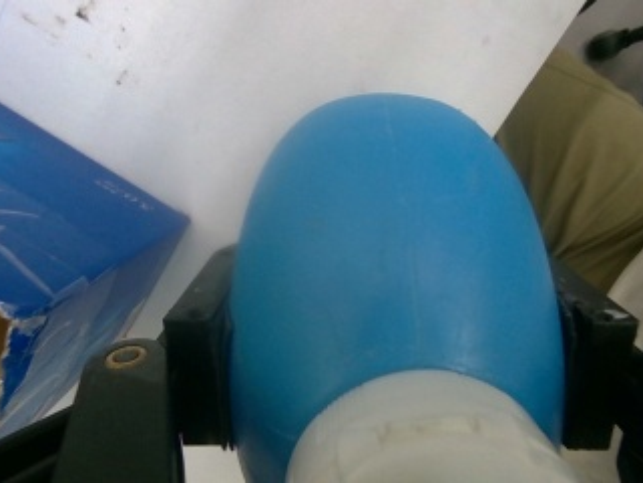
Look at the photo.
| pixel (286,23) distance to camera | 0.271 m |
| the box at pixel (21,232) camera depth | 0.169 m |
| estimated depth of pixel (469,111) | 0.285 m |
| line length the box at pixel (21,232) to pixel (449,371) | 0.171 m |
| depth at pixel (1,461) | 0.065 m |
